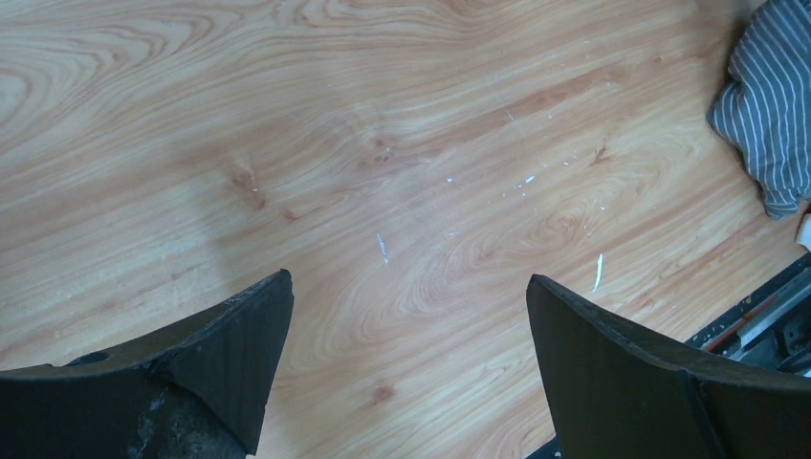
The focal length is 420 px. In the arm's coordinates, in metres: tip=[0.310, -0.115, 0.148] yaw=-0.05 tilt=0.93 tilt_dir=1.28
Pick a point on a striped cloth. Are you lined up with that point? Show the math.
Striped cloth: at (758, 115)
Spot straight below the gripper: (345, 258)
Offset right in the image: about 0.383 m
Offset up in the image: about 0.133 m
Image right, in the arm's axes = (cos(yaw), sin(yaw)) = (cos(-0.05), sin(-0.05)) = (0.999, -0.050)
Image up, in the arm's axes = (-sin(yaw), cos(yaw)) = (0.050, 0.999)
Move = offset right * image right + offset up * image up = 0.383 * (0.999, -0.050) + 0.133 * (0.050, 0.999) = (0.389, 0.114) m
New position = tip + move = (0.310, -0.115) + (0.389, 0.114) = (0.699, -0.001) m
Length of the move = sqrt(0.389^2 + 0.114^2) = 0.405 m
Lined up (within 0.02 m)? 0.405 >= 0.02, so no
